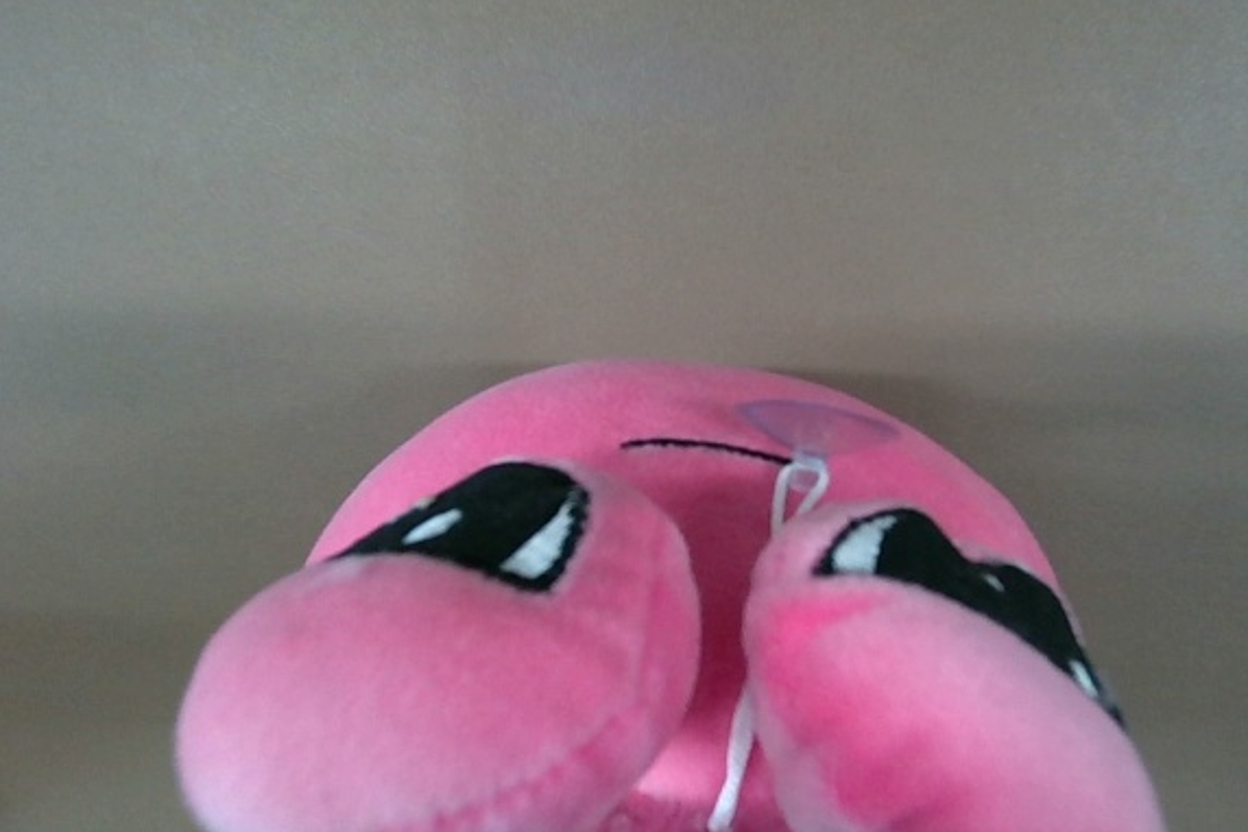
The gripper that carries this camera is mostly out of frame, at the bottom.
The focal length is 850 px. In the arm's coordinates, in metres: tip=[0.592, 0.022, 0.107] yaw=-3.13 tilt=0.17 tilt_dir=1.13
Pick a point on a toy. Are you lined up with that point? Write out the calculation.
Toy: at (710, 699)
Where the gripper would land: (648, 797)
Offset right in the picture ≈ 0.013 m
Offset up in the picture ≈ 0.033 m
Picture right, in the arm's axes = (cos(yaw), sin(yaw)) = (cos(-3.13), sin(-3.13)) = (-1.000, -0.012)
Picture up, in the arm's axes = (-sin(yaw), cos(yaw)) = (0.012, -1.000)
Move = offset right * picture right + offset up * picture up = 0.013 * (-1.000, -0.012) + 0.033 * (0.012, -1.000) = (-0.013, -0.033) m
New position = tip + move = (0.592, 0.022) + (-0.013, -0.033) = (0.579, -0.011) m
Distance to move = sqrt((-0.013)^2 + (-0.033)^2) = 0.035 m
Lined up (within 0.02 m)? 0.035 >= 0.02, so no
